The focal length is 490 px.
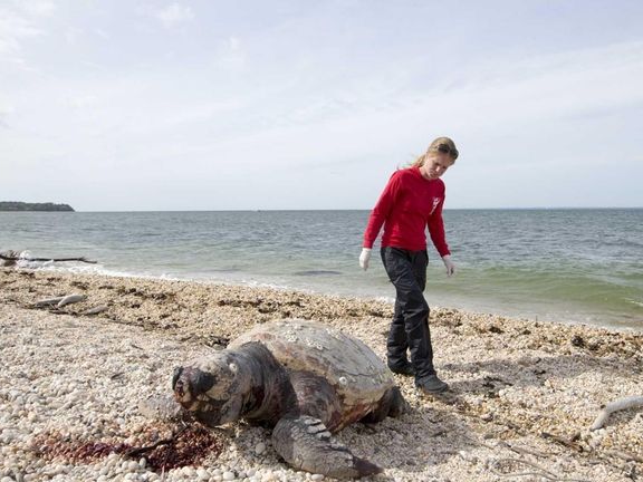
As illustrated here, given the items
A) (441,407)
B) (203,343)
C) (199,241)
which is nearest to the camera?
(441,407)

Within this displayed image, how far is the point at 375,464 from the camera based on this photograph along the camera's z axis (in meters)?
3.27

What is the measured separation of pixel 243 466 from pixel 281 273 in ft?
47.4

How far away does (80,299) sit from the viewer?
974 centimetres

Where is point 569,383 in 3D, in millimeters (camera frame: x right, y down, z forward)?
(2802, 1606, 5377)

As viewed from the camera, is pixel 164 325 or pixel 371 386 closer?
pixel 371 386

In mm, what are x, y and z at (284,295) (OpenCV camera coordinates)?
(-888, 1298, 11685)

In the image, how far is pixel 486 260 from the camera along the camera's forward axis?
2043 cm

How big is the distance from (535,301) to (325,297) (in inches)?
214

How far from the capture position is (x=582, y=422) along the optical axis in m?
4.40

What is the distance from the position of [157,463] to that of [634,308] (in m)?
11.6

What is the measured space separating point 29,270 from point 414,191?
15139 millimetres

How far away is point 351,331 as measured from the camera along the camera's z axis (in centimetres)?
793

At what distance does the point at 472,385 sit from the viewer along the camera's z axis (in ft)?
17.5

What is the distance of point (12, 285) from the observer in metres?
11.7

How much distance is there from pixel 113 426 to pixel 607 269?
17.8 meters

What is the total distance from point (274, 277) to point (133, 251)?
40.3 ft

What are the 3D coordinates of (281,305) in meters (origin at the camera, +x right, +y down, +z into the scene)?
(-0.82, 1.34, 10.17)

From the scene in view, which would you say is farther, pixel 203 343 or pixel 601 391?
pixel 203 343

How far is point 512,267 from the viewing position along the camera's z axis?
58.7 ft

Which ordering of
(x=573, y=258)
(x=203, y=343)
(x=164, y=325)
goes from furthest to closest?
(x=573, y=258)
(x=164, y=325)
(x=203, y=343)

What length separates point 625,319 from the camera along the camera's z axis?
10.3m

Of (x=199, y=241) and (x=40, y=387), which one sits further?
(x=199, y=241)
